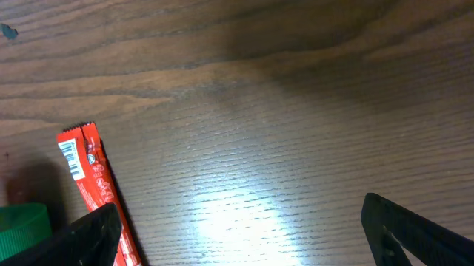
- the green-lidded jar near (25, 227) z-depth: 17.6 cm
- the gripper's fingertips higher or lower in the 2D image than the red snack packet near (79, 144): lower
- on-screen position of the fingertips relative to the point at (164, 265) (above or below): above
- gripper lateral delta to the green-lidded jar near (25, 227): left by 15.5 cm
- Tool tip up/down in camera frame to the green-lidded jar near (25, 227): down
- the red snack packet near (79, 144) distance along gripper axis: 9.8 cm
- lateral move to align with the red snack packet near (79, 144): left by 12.6 cm
